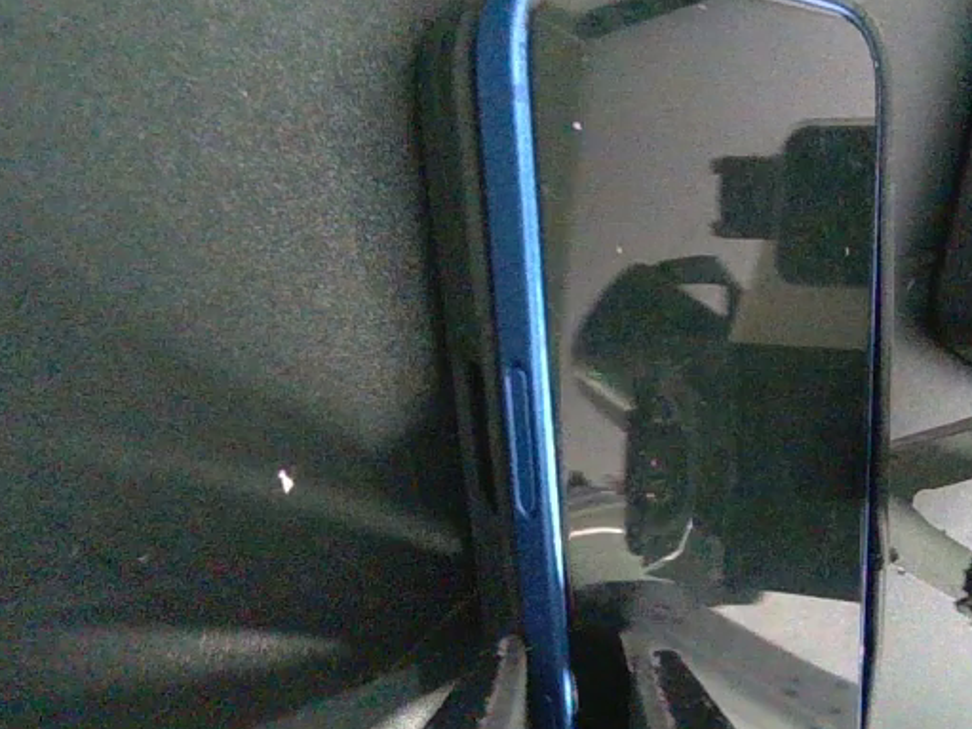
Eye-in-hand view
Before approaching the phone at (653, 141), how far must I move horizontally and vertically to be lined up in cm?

The move is 0.8 cm to the right and 6.4 cm up.

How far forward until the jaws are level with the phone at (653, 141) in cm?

Around 1.7 cm to go.

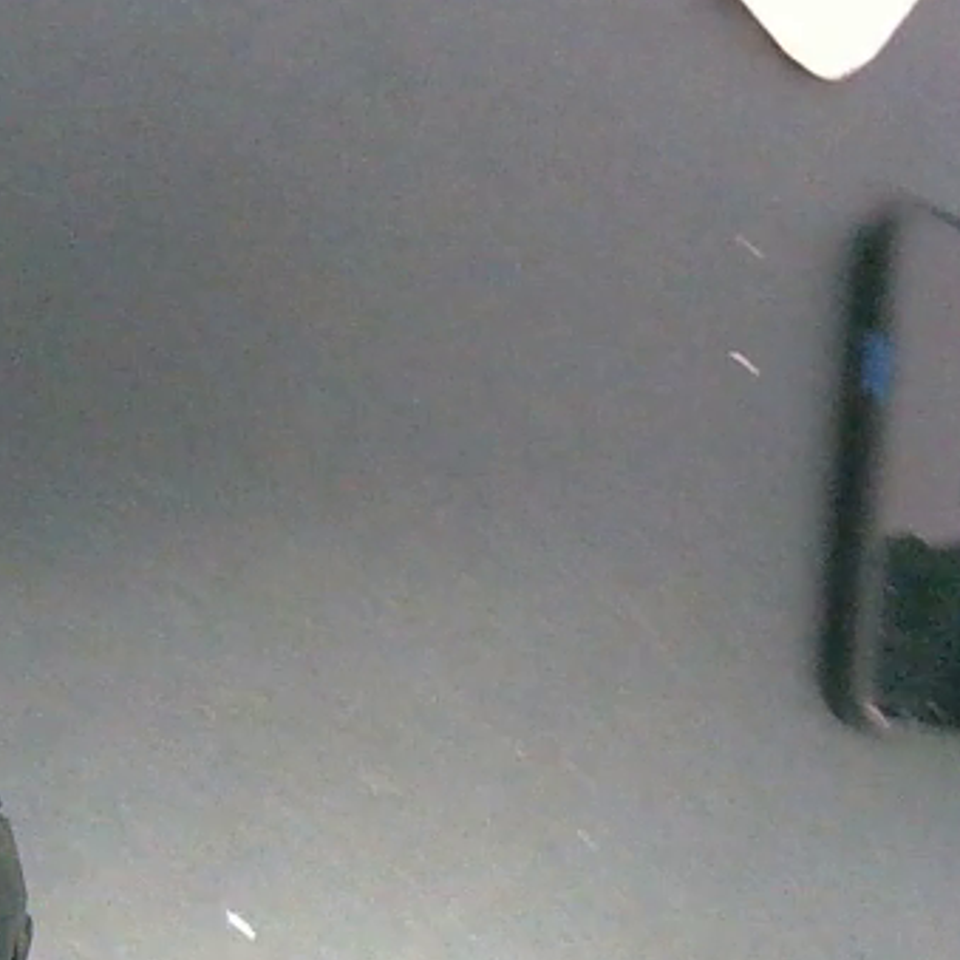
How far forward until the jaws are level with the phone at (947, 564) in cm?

Around 18.9 cm to go.

